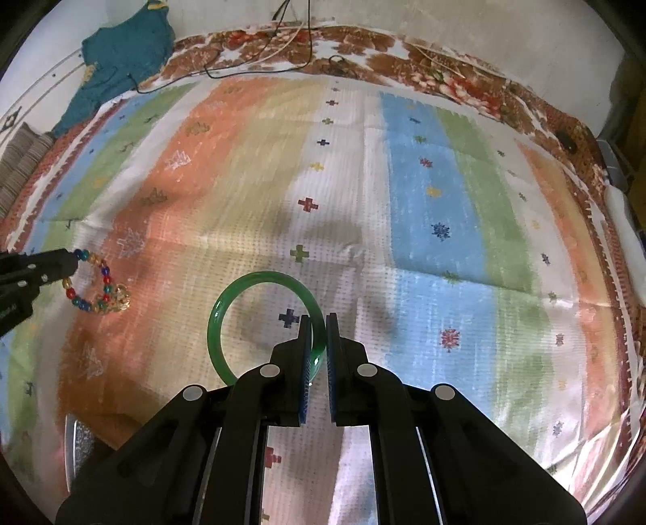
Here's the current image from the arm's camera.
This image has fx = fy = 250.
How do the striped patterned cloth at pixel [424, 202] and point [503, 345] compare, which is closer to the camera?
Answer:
Point [503, 345], by the look of it.
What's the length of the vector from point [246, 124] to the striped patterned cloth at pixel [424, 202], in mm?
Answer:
My estimate is 266 mm.
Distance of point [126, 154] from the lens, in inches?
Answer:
Roughly 10.9 in from the viewpoint.
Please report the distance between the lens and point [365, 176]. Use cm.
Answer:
Around 26.9 cm.
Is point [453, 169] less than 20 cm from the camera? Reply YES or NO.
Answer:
NO
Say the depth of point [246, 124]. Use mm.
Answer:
I'd estimate 307 mm.
